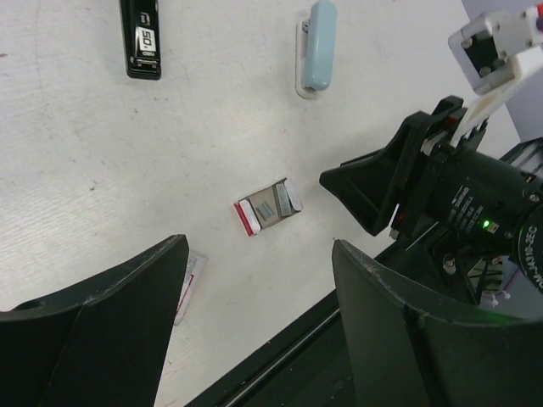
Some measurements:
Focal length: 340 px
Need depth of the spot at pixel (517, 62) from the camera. 17.4 cm.
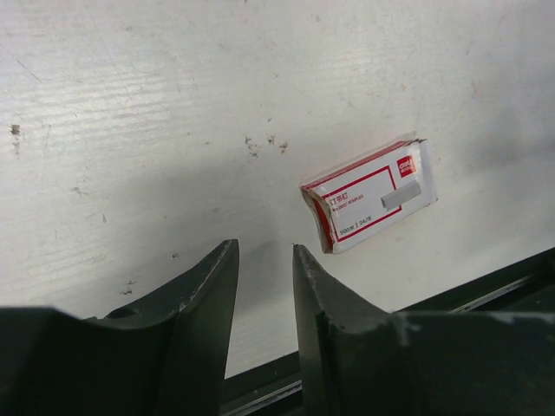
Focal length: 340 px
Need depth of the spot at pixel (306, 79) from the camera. 17.1 cm.
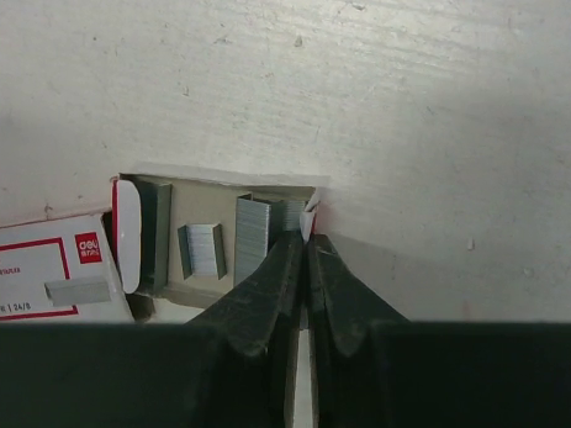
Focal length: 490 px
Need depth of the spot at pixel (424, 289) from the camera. 14.5 cm.
